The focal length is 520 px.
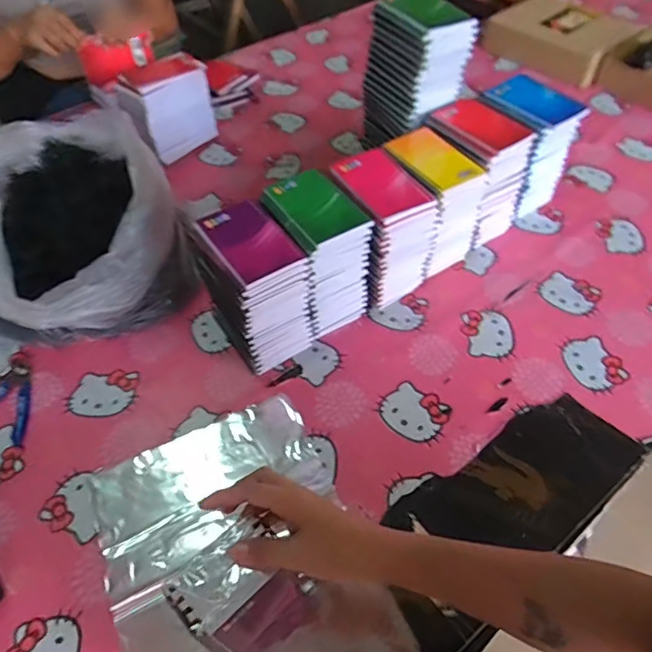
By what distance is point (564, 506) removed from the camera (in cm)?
58.8

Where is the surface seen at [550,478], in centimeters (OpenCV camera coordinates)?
(26.5, 18.1, 61.1)

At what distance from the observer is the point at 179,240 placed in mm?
786

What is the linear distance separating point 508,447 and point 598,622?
27.3 cm

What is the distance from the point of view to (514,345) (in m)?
0.722

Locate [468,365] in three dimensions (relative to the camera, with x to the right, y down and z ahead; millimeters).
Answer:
(195, 54, 704)

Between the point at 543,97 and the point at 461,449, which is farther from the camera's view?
the point at 543,97

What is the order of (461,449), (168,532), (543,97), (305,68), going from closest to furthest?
(168,532), (461,449), (543,97), (305,68)

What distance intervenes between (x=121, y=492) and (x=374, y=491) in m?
0.292

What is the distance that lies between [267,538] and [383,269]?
1.271 feet

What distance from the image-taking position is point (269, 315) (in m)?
0.621

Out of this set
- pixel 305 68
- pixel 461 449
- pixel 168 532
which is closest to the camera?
pixel 168 532

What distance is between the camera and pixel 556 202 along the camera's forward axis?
0.888 m

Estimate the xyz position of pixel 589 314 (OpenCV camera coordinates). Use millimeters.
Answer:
(389, -17, 760)

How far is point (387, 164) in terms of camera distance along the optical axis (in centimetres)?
69.3

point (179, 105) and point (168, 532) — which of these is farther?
point (179, 105)

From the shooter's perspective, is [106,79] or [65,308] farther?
[106,79]

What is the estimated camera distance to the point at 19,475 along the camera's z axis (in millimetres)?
622

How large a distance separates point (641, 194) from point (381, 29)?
55.6cm

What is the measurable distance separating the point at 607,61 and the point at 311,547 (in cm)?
117.8

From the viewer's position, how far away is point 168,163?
3.264ft

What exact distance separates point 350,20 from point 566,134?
0.840m

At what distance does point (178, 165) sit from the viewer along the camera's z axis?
102.1cm
